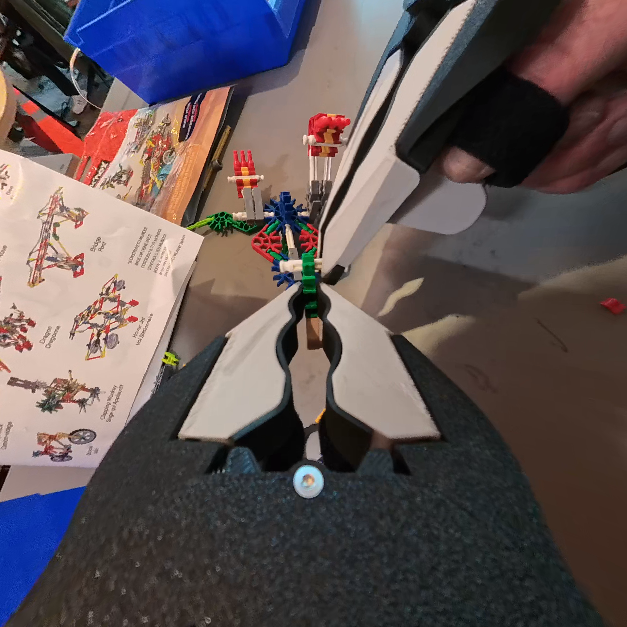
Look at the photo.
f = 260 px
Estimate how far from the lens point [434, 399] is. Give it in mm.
About 72 mm from the camera.
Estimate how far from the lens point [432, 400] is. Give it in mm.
About 72 mm from the camera.
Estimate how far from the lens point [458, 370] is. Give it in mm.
About 172 mm from the camera.
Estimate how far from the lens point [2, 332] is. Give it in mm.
About 148 mm from the camera.
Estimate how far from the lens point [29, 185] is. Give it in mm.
About 153 mm from the camera.
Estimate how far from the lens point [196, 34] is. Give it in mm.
About 289 mm from the camera.
